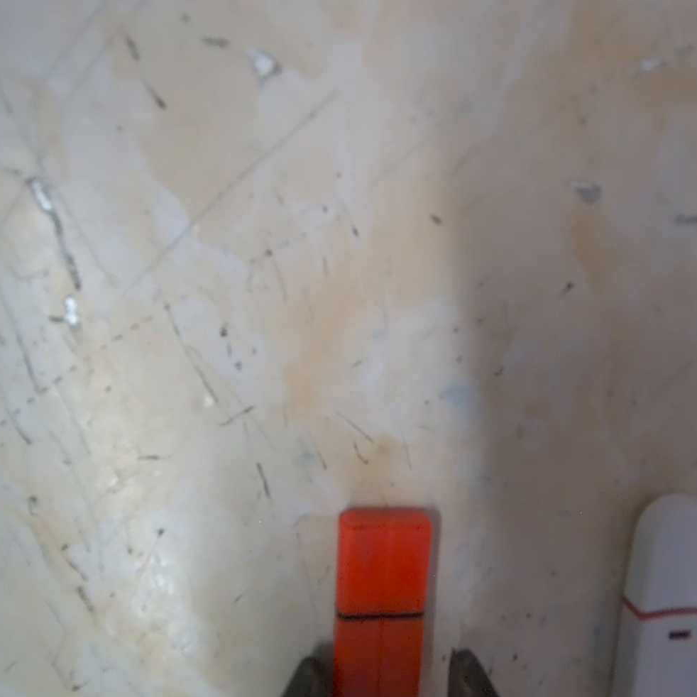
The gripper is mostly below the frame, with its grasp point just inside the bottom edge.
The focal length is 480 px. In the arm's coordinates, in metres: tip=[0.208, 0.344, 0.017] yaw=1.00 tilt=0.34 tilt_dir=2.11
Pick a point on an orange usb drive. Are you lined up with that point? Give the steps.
Orange usb drive: pixel (380, 655)
Where the gripper would land: (388, 683)
Error right in the picture ≈ -0.003 m
Error up in the picture ≈ 0.008 m
Picture right, in the arm's axes = (cos(yaw), sin(yaw)) = (cos(1.00), sin(1.00)) = (0.540, 0.841)
Picture up, in the arm's axes = (-sin(yaw), cos(yaw)) = (-0.841, 0.540)
Move = error right × picture right + error up × picture up = -0.003 × (0.540, 0.841) + 0.008 × (-0.841, 0.540) = (-0.008, 0.002) m
Goal = tip + move = (0.208, 0.344) + (-0.008, 0.002) = (0.200, 0.346) m
Length of the move = √((-0.008)² + 0.002²) = 0.008 m
Lined up (within 0.02 m)? 0.008 < 0.02, so yes
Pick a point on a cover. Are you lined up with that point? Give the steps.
Cover: pixel (385, 563)
Where the gripper would land: (388, 683)
Error right in the picture ≈ -0.002 m
Error up in the picture ≈ 0.026 m
Picture right, in the arm's axes = (cos(yaw), sin(yaw)) = (cos(1.00), sin(1.00)) = (0.540, 0.841)
Picture up, in the arm's axes = (-sin(yaw), cos(yaw)) = (-0.841, 0.540)
Move = error right × picture right + error up × picture up = -0.002 × (0.540, 0.841) + 0.026 × (-0.841, 0.540) = (-0.023, 0.012) m
Goal = tip + move = (0.208, 0.344) + (-0.023, 0.012) = (0.185, 0.356) m
Length of the move = √((-0.023)² + 0.012²) = 0.026 m
Lined up (within 0.02 m)? 0.026 ≥ 0.02, so no
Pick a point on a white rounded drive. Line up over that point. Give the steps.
White rounded drive: pixel (666, 633)
Where the gripper would land: (388, 683)
Error right in the picture ≈ 0.058 m
Error up in the picture ≈ 0.008 m
Picture right, in the arm's axes = (cos(yaw), sin(yaw)) = (cos(1.00), sin(1.00)) = (0.540, 0.841)
Picture up, in the arm's axes = (-sin(yaw), cos(yaw)) = (-0.841, 0.540)
Move = error right × picture right + error up × picture up = 0.058 × (0.540, 0.841) + 0.008 × (-0.841, 0.540) = (0.025, 0.053) m
Goal = tip + move = (0.208, 0.344) + (0.025, 0.053) = (0.233, 0.397) m
Length of the move = √(0.025² + 0.053²) = 0.059 m
Lined up before moving (within 0.02 m)? 0.059 ≥ 0.02, so no
